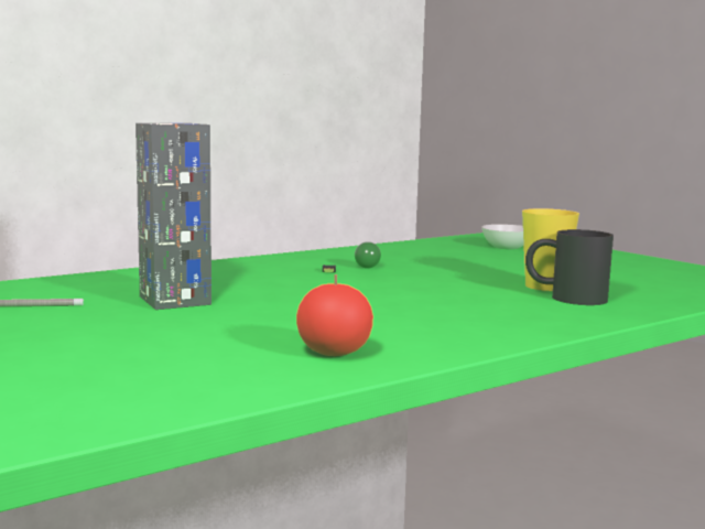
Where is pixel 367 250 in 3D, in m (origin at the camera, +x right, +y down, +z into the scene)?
(0.022, -0.020, 1.203)

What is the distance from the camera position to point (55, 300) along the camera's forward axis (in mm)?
941

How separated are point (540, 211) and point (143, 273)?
54.4 cm

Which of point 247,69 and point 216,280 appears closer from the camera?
point 216,280

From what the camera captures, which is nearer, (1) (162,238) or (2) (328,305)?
(2) (328,305)

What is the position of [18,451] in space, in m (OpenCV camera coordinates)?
(-0.228, 0.127, 0.548)

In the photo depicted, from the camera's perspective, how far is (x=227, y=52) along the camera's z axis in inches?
59.73

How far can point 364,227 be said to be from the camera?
5.850 ft

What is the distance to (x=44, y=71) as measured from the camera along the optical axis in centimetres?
132.3

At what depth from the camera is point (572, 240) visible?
3.335 ft

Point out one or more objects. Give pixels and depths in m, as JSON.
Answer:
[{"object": "mug", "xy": [577, 266], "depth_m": 1.017}, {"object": "bowl", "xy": [503, 237], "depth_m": 1.401}, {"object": "box", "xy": [174, 214], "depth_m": 0.930}, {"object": "ball", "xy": [367, 255], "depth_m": 1.202}]

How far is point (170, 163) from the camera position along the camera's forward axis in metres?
0.917

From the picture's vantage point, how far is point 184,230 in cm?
93.9

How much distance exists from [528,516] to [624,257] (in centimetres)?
128.8

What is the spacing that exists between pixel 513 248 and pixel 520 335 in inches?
22.17

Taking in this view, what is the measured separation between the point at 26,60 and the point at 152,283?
0.586 m

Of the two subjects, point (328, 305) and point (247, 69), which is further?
point (247, 69)

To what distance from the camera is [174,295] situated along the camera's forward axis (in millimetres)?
947
